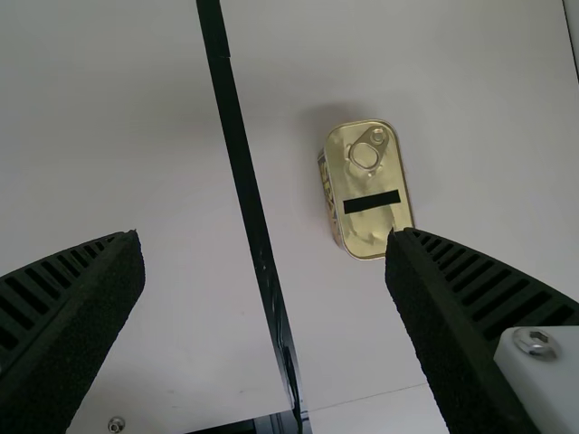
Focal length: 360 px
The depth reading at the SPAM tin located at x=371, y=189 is 10.3 in.
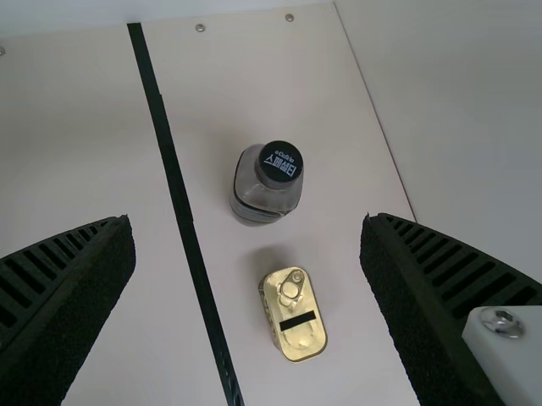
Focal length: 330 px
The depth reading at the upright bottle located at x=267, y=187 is 11.4 in.
